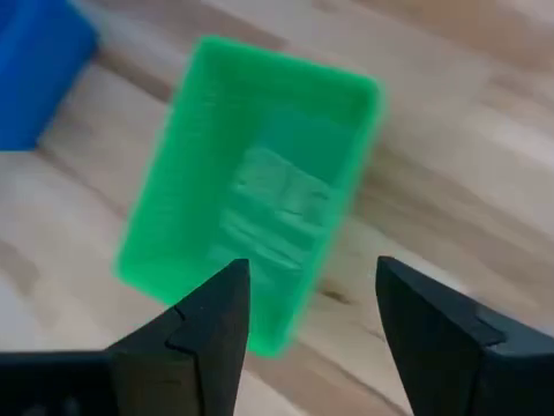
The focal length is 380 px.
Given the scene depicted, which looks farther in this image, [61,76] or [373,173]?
[61,76]

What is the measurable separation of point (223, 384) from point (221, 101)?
0.681 feet

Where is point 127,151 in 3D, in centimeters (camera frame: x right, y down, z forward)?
(-12.5, -4.7, 31.5)

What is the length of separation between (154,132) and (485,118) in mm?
245

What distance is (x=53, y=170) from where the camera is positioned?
337 mm

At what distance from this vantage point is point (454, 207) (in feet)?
0.784

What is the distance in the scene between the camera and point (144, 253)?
0.783ft

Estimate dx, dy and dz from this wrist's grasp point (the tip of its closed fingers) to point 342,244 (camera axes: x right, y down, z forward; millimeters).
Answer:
(34, 6, 149)

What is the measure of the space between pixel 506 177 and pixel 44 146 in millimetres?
376

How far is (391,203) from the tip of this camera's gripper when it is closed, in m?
0.157

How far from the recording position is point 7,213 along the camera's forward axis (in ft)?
1.146

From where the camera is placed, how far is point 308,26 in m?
0.276

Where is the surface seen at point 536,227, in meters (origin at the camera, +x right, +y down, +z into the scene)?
(0.159, 0.012, 0.225)

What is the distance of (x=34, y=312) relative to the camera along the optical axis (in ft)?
1.087

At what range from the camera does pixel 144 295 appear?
30.0 centimetres

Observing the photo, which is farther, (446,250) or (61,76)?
(61,76)

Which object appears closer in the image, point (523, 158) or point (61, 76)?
point (523, 158)

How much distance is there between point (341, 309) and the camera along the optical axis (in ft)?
0.837

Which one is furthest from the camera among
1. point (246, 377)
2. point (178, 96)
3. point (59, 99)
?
point (59, 99)

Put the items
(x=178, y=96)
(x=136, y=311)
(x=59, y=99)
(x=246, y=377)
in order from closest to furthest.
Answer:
(x=178, y=96), (x=246, y=377), (x=136, y=311), (x=59, y=99)

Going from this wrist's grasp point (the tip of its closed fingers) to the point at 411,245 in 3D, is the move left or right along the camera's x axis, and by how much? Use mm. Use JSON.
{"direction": "right", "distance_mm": 77}

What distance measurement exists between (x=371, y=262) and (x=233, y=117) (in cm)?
14.0

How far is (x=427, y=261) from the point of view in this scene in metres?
0.241

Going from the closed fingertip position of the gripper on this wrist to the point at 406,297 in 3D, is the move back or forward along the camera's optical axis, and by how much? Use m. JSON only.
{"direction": "back", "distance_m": 0.024}

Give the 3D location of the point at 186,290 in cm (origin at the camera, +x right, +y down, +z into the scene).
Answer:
(-5.5, 5.0, 22.8)

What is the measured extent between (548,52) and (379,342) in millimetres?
213

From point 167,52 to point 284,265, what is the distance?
0.654 feet
